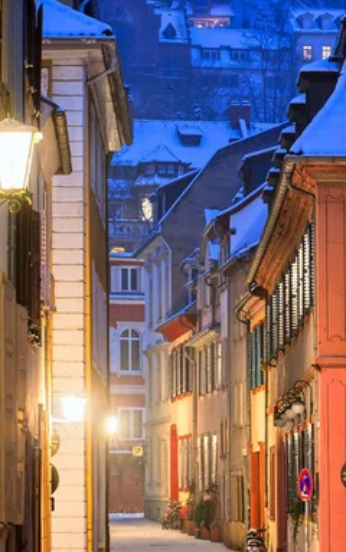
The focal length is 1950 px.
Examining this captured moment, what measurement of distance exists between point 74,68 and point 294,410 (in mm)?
6677

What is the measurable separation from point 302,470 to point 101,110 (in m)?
6.77

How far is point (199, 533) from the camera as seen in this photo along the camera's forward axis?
57854 mm

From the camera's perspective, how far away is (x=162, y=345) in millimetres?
72355

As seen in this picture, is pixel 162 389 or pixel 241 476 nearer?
pixel 241 476

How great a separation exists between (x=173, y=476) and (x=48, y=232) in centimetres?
4504

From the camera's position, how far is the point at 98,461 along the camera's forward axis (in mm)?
31915

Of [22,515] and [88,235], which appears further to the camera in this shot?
[88,235]

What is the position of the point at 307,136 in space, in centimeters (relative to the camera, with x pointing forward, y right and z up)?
(2768, 192, 199)

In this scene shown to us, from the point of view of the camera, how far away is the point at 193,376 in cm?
6287

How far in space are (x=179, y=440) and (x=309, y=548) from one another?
38.3 metres

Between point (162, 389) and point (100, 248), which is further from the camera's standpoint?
point (162, 389)

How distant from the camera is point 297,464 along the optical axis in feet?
106

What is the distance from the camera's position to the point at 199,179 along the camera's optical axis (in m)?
72.3

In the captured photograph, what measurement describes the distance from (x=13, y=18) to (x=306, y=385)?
13854 millimetres

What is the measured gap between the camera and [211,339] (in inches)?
2276

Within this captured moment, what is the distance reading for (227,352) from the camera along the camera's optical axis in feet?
174

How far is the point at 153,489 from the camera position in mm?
76296

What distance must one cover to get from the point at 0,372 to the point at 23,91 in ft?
16.9

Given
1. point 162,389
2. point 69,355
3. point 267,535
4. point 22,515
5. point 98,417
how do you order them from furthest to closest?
1. point 162,389
2. point 267,535
3. point 98,417
4. point 69,355
5. point 22,515

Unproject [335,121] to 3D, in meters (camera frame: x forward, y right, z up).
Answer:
(28.31, 2.36, 2.24)

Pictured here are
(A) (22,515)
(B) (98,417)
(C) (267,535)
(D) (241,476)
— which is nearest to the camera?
(A) (22,515)

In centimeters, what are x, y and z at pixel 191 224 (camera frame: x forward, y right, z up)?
(7246, 67, 193)
